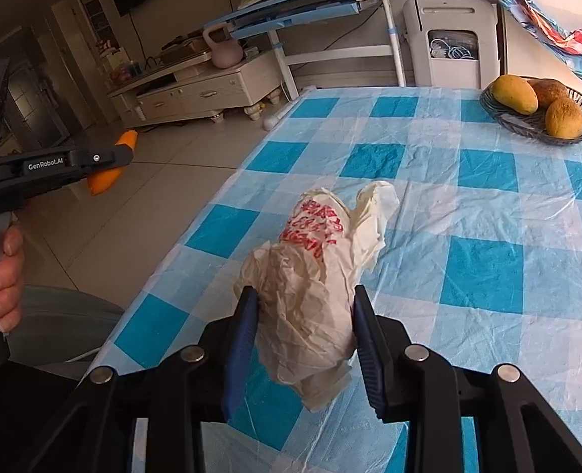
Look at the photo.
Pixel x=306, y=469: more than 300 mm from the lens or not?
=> no
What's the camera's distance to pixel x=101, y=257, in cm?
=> 114.3
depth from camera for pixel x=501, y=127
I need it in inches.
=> 10.2
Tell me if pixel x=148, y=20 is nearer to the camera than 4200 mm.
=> yes
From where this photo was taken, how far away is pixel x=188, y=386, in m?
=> 0.067
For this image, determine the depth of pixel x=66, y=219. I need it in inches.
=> 63.2
